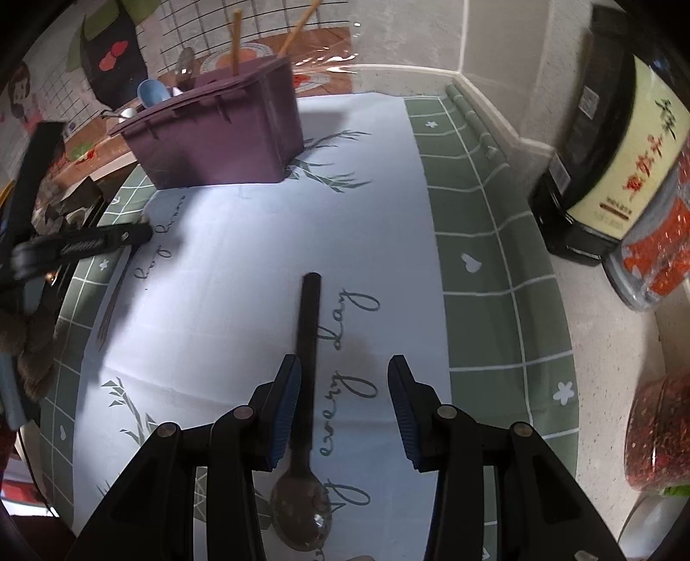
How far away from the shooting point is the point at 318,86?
283 mm

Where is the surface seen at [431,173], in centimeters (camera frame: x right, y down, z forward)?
(7.7, -10.5, 20.7)

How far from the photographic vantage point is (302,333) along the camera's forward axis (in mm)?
152

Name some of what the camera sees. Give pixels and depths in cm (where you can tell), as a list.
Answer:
- black-handled spoon [308, 345]: 14.8 cm
- dark sauce bottle [613, 151]

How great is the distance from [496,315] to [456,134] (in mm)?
200

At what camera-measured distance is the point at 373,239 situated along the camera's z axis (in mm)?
180

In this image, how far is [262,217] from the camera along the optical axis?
0.651ft

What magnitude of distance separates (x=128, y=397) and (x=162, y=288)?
0.09 meters

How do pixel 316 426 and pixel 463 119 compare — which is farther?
pixel 463 119

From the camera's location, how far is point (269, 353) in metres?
0.15

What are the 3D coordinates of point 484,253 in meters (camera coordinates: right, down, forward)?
(0.098, -0.028, 0.167)

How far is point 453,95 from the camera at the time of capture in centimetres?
24.3

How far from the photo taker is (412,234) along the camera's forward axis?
0.589 ft

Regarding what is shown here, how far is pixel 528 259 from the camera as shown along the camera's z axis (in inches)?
5.53

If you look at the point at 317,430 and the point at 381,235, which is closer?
the point at 317,430

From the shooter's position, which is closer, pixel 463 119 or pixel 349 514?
pixel 349 514

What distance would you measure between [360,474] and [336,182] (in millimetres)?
209

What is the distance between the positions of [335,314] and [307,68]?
337 mm
